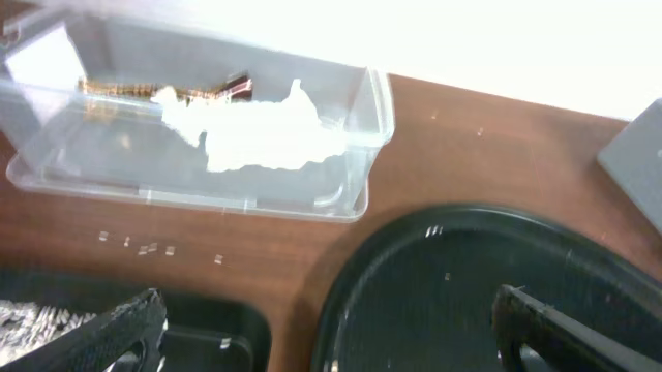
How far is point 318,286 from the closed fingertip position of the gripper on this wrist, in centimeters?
18.4

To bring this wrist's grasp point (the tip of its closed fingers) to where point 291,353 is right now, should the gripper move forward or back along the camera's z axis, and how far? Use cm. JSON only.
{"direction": "forward", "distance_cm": 13.7}

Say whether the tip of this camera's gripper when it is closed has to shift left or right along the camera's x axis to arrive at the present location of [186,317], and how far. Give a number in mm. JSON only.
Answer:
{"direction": "left", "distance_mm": 96}

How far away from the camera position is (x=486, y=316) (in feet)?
0.92

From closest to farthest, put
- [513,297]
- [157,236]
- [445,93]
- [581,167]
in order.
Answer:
1. [513,297]
2. [157,236]
3. [581,167]
4. [445,93]

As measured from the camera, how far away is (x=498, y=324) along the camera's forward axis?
0.09m

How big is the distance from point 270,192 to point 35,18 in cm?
25.2

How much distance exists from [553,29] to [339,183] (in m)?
0.48

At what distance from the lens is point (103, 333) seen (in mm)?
70

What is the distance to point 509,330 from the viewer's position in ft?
0.29

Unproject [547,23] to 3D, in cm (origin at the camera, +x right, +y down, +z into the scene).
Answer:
(33.9, -25.8, 52.2)

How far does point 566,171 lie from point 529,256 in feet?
0.69

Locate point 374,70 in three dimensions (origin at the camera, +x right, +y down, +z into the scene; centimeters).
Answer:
(4.4, -12.1, 34.7)

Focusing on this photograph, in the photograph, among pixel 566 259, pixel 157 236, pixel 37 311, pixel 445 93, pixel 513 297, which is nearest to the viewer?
pixel 513 297

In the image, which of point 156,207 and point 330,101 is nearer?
point 156,207

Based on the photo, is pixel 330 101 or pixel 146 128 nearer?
pixel 146 128

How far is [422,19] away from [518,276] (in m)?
0.41

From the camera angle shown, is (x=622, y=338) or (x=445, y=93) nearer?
(x=622, y=338)

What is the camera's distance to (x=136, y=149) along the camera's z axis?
0.887 feet

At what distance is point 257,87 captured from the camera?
1.369 ft

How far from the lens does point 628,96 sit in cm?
60.1

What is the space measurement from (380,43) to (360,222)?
0.36m

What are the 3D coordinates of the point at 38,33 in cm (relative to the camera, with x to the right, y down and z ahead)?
(-25.5, -13.4, 28.9)

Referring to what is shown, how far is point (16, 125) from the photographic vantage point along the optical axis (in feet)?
0.83

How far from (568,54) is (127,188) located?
2.192ft

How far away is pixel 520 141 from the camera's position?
1.662 feet

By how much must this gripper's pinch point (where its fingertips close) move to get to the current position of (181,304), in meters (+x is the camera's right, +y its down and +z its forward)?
(-0.098, 0.043, 0.125)
